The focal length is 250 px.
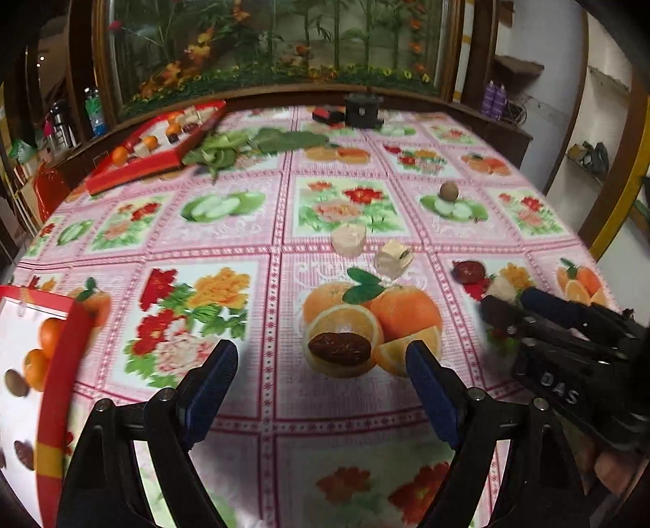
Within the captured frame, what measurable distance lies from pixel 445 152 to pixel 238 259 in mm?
329

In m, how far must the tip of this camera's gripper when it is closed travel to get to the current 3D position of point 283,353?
0.021

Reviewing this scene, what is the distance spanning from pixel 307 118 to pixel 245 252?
35.4cm

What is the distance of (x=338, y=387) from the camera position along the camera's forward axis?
0.375ft

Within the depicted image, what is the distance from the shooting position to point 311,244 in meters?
0.176

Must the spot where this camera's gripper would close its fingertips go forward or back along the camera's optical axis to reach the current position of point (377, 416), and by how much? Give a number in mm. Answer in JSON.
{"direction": "back", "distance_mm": 26}

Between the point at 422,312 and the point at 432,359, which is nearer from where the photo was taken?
the point at 432,359

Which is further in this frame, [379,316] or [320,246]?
[320,246]

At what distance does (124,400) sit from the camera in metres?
0.096

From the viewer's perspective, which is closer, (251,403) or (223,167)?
(251,403)

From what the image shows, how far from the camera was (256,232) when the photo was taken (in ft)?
0.603

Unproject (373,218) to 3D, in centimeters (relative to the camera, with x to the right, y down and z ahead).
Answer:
(4.2, -4.6, 19.9)

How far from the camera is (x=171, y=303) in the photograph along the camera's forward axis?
0.141m

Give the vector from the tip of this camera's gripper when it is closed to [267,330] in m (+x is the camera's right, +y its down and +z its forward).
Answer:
(-0.029, -0.005, 0.003)

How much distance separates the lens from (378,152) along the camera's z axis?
298 millimetres

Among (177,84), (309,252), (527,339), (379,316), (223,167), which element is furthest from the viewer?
(177,84)

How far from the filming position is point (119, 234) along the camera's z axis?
0.614 feet

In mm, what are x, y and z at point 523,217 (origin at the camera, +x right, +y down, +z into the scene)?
(227, -65, 210)

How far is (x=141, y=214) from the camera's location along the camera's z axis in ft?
0.677

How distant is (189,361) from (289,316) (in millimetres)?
63

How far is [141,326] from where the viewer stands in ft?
0.420

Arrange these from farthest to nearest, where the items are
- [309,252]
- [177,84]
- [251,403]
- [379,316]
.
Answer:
1. [177,84]
2. [309,252]
3. [379,316]
4. [251,403]

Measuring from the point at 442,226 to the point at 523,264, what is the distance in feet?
0.280

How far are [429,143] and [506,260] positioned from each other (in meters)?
0.249

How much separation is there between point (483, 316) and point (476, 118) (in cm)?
125.4

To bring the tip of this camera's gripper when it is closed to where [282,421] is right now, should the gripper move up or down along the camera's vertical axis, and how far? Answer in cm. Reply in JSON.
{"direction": "down", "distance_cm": 3.3}

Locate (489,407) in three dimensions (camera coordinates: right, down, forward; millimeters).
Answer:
(55, 44, 61)
